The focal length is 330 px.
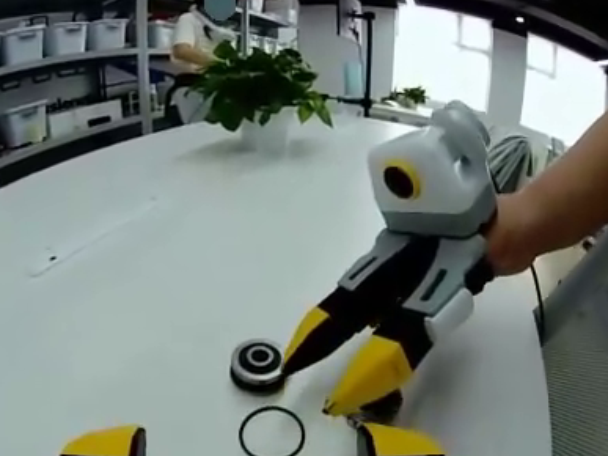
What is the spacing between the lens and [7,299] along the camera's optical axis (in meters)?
0.268

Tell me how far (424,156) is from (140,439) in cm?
19.3

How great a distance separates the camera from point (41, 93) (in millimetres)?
1833

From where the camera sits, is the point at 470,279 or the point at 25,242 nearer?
the point at 470,279

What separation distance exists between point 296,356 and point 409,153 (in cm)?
14.1

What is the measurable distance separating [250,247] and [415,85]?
550.3 centimetres

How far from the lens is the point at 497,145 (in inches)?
42.37

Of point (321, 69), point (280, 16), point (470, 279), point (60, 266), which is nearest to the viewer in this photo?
point (470, 279)

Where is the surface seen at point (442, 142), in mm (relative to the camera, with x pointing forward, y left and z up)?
(185, -84, 54)

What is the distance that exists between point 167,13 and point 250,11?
41.87 inches

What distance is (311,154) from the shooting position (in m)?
0.866

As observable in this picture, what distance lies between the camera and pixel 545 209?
0.207 metres

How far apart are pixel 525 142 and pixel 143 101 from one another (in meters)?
2.431

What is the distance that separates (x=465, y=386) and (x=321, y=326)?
14.8cm

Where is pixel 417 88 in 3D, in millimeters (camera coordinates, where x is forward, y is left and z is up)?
(4031, -1539, 1898)

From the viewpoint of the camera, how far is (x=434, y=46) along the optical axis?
15.190 ft

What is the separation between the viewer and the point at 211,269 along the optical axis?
1.167 feet

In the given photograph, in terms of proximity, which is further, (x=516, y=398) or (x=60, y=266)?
(x=60, y=266)

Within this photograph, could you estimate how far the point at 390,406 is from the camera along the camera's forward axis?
0.195 metres

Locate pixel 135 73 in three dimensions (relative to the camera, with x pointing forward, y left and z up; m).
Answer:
(2.511, 1.449, 1.469)

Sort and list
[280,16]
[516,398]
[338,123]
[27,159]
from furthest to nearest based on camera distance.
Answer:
1. [280,16]
2. [27,159]
3. [338,123]
4. [516,398]

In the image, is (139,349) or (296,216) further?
(296,216)

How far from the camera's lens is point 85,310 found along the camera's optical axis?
273 millimetres
